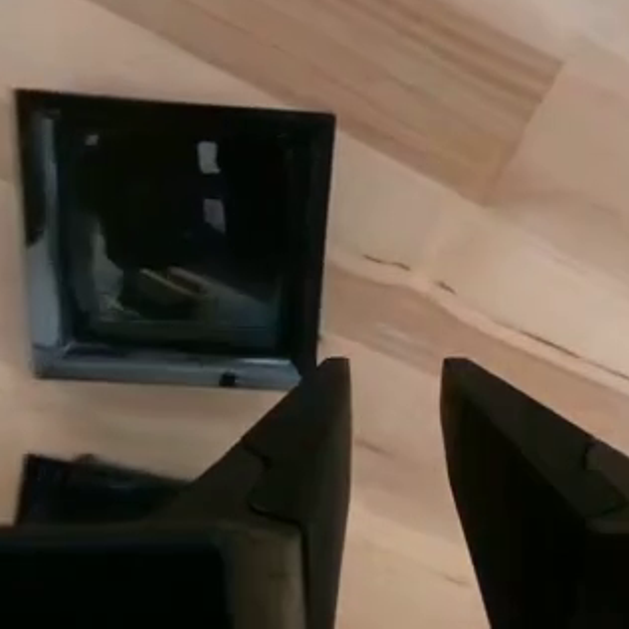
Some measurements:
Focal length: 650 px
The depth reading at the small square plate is 14.5 centimetres.
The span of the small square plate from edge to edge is 6.7 centimetres.
